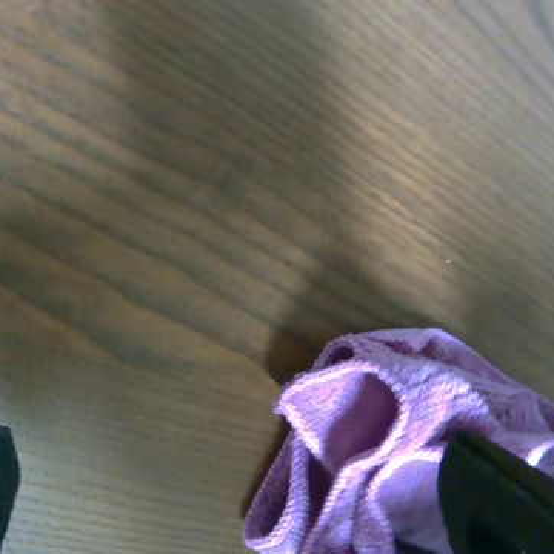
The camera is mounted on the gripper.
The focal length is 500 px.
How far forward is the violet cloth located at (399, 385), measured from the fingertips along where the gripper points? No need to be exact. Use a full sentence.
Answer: Ignoring sideways offset, the violet cloth located at (399, 385) is ahead of the fingertips along the approach axis by 5 centimetres.
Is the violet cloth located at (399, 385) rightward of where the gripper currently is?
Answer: Yes.
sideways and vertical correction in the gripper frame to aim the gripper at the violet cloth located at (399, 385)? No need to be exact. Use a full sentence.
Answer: The alignment correction needed for the violet cloth located at (399, 385) in the gripper's frame is 6 centimetres right and 3 centimetres down.
